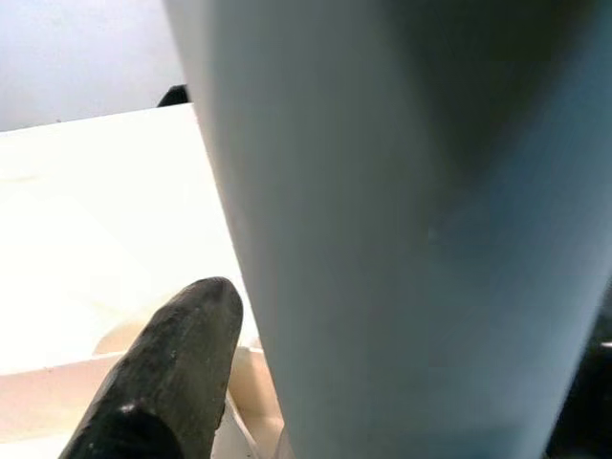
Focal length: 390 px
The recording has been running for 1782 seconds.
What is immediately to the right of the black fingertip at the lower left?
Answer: The large, smooth grey object is immediately to the right of the black fingertip.
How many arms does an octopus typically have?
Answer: An octopus typically has eight arms.
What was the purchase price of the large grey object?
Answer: The photo cannot show that.
Find the depth of point (585, 150). In centimeters, please.
Answer: 6.1 cm
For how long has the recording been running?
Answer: The recording has been running for 1782 seconds.
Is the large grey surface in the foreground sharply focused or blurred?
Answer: The large grey surface appears blurred.
